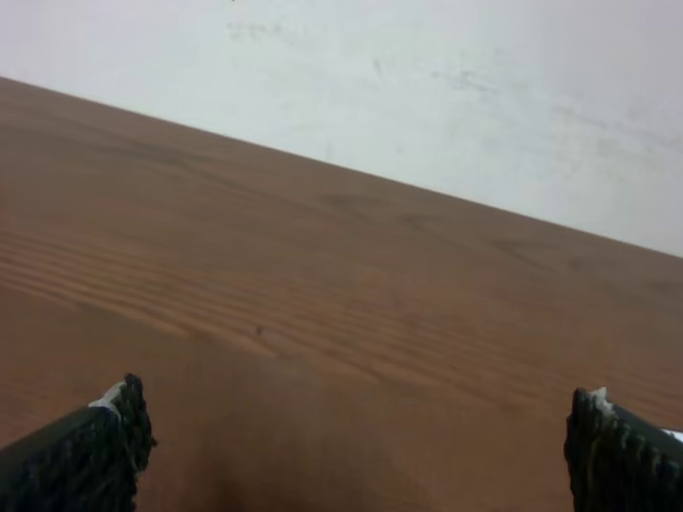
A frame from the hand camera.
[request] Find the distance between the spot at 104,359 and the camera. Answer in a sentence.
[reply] The z-distance from the camera to the spot at 104,359 is 29.0 centimetres.
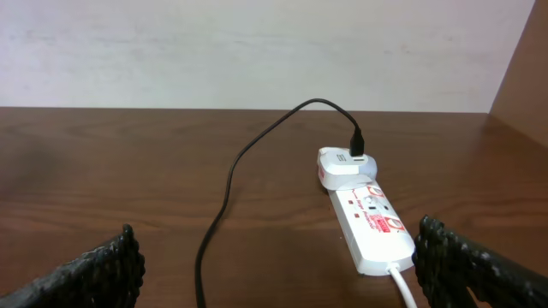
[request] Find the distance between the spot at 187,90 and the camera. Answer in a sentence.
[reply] The z-distance from the camera to the spot at 187,90 is 59.0 centimetres.
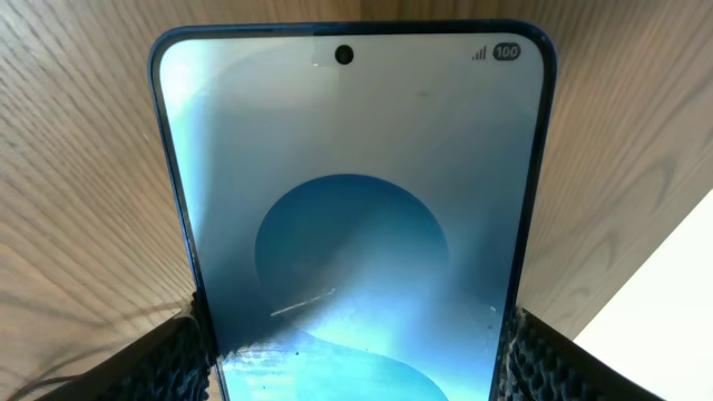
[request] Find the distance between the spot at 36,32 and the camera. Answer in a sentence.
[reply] The z-distance from the camera to the spot at 36,32 is 11.4 centimetres.
